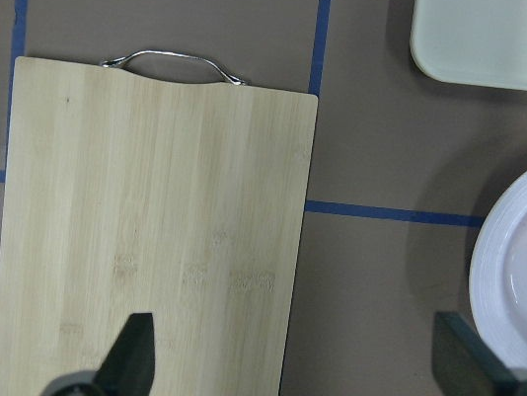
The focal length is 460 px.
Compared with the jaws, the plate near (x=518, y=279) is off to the right.
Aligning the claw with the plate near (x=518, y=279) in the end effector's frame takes 9 in right and 3 in down.
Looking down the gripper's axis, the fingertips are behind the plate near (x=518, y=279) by 10 in.
